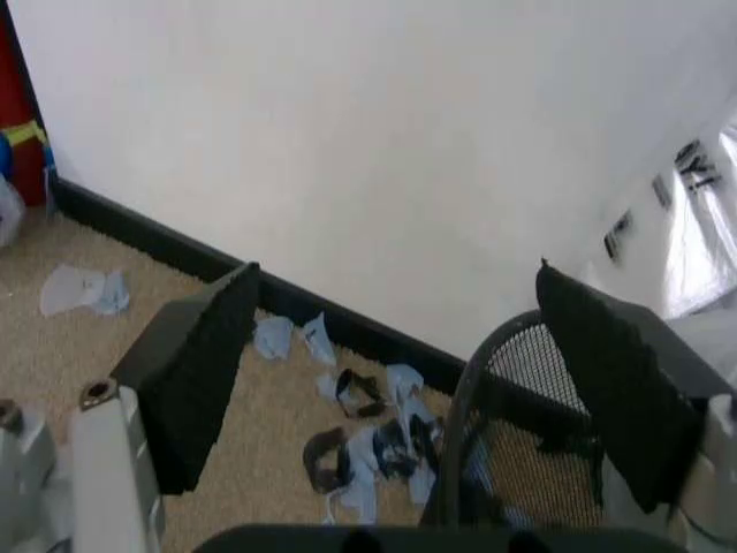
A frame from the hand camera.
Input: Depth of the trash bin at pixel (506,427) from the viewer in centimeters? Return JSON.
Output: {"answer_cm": 49.5}
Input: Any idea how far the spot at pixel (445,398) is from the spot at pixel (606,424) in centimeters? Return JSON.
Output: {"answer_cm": 41.9}
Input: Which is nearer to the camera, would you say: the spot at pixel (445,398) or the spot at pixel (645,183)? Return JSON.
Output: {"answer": "spot at pixel (645,183)"}
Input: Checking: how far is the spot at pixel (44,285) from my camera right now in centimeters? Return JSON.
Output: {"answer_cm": 48.5}
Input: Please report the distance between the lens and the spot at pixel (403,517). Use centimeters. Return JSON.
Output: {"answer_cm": 40.7}
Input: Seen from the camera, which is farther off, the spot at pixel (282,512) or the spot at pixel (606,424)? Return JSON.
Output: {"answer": "spot at pixel (282,512)"}
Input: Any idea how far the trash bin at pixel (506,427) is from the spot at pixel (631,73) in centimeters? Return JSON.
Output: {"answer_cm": 33.6}
